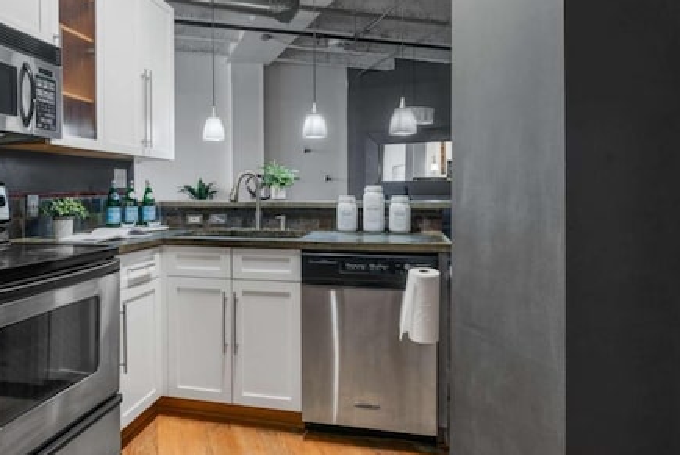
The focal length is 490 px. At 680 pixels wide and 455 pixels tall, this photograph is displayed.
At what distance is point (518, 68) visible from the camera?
1579 millimetres

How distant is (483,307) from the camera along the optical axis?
1.77m

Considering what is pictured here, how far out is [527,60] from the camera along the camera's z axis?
1.54m

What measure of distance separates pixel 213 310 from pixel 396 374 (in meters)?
0.93

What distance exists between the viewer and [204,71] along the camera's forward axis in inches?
222

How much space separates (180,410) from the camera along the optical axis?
252cm

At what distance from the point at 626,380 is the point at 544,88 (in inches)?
33.7

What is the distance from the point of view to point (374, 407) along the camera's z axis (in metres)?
2.33

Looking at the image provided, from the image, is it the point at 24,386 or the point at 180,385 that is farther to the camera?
the point at 180,385

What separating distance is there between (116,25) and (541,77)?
205cm

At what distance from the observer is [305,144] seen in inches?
257

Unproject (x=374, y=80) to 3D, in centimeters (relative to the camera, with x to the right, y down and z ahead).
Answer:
(44, -199, 666)

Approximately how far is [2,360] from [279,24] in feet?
13.0

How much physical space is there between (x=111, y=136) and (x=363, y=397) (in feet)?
5.85

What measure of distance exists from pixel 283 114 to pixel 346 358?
4737 mm

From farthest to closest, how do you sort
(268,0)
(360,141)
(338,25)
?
(360,141) > (338,25) > (268,0)

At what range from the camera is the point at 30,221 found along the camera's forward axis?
2.22 meters

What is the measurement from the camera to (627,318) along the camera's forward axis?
151 centimetres

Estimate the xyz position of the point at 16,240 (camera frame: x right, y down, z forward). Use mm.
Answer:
(-1490, 59, 2111)

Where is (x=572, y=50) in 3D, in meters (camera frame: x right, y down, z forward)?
(0.63, -0.49, 1.41)

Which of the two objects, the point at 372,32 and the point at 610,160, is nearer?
the point at 610,160

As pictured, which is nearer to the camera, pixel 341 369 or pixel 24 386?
pixel 24 386

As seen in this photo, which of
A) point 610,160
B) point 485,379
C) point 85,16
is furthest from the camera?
point 85,16
